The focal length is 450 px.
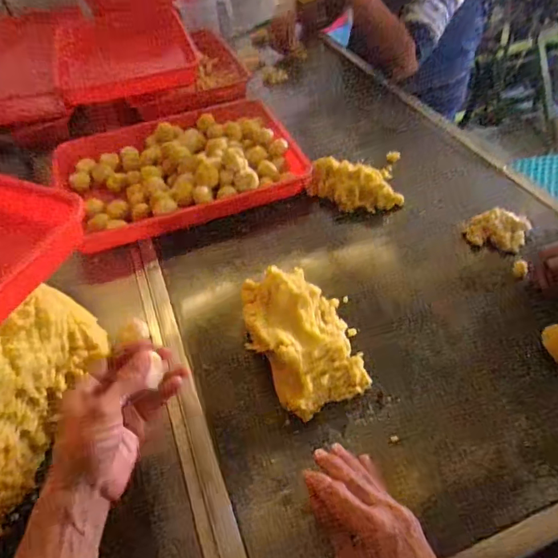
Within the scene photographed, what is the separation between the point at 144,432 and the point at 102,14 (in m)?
1.084

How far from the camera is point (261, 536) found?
413 mm

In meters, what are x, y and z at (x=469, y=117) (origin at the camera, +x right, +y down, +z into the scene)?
(0.881, -0.747, 2.062)

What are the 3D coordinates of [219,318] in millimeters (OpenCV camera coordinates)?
(-80, 53, 599)

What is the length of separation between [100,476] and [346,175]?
0.515 metres

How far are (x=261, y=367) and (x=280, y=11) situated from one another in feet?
3.013

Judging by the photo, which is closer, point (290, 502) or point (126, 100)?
point (290, 502)

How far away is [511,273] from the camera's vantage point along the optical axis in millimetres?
589

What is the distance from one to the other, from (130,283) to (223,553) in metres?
0.371

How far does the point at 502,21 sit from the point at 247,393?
77.90 inches

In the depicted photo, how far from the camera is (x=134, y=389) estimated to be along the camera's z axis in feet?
1.326

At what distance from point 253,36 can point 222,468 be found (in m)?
1.062

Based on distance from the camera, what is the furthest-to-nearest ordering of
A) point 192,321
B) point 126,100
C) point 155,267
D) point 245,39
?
point 245,39 > point 126,100 > point 155,267 > point 192,321

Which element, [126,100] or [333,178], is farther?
[126,100]

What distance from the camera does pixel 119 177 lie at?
0.751 meters

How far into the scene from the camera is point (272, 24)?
110.1 centimetres

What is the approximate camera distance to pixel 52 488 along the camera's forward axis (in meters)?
0.348

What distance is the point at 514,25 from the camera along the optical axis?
1.766m

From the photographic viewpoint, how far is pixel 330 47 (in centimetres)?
105.2

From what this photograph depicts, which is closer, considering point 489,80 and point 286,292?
point 286,292

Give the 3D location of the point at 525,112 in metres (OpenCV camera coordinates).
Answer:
(1.013, -0.687, 1.837)

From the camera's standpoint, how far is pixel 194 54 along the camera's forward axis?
3.338 feet

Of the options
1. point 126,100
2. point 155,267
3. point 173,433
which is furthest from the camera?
point 126,100
